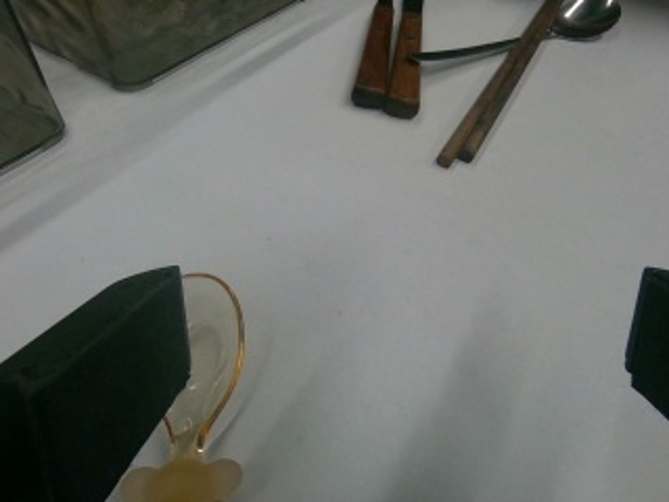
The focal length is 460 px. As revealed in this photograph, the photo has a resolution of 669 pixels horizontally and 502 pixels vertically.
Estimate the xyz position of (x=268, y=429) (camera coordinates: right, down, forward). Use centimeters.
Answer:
(-1.8, 5.0, 12.9)

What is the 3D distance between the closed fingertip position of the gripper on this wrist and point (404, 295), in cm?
4.8

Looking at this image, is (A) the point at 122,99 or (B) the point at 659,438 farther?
(A) the point at 122,99

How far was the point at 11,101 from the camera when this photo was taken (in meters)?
0.170

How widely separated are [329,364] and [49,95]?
0.492ft

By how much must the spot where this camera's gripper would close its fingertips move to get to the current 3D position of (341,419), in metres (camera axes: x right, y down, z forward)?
(-0.015, 0.041, 0.019)

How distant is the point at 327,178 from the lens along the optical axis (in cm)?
19.2

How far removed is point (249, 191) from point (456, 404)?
0.365 ft

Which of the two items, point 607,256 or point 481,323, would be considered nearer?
point 481,323

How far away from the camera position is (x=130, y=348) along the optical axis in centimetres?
7.3

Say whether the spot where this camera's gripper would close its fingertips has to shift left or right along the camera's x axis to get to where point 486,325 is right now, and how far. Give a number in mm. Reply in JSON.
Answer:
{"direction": "right", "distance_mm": 35}

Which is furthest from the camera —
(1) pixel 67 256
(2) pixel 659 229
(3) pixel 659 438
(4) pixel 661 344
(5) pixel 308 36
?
(5) pixel 308 36

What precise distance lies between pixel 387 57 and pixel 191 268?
0.152 metres

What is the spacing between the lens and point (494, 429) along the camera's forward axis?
13.2cm

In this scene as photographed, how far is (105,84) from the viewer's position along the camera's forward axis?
21.9 cm

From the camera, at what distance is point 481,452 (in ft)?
0.419

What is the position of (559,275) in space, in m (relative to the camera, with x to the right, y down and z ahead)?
(0.087, 0.009, 0.170)

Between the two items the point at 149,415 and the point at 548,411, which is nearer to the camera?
the point at 149,415

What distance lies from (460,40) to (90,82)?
8.18 inches

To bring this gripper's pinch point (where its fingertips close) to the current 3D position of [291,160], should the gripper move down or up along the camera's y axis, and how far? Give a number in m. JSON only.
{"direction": "up", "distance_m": 0.047}

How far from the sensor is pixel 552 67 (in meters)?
0.268

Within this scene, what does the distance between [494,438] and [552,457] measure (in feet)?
0.058

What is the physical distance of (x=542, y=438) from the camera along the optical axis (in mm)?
131

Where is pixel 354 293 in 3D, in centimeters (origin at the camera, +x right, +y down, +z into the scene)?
(0.7, 1.5, 15.8)

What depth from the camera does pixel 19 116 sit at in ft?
0.575

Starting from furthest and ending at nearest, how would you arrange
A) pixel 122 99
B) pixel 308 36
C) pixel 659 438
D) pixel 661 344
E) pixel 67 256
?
pixel 308 36
pixel 122 99
pixel 67 256
pixel 659 438
pixel 661 344
